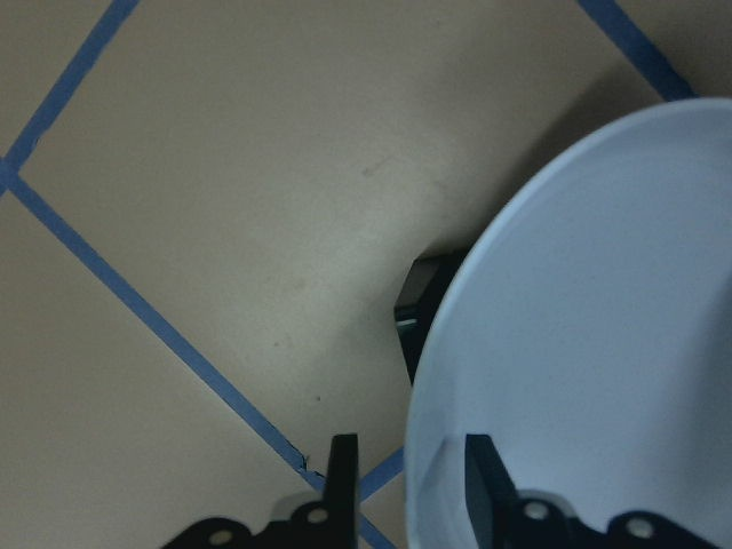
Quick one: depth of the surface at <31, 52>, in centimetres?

23.8 cm

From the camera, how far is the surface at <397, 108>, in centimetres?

21.9 cm

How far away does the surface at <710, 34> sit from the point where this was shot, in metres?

0.195 m

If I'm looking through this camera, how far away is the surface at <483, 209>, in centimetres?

22.3 cm

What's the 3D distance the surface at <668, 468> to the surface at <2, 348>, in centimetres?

32.2 cm

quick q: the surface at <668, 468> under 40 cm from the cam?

Yes

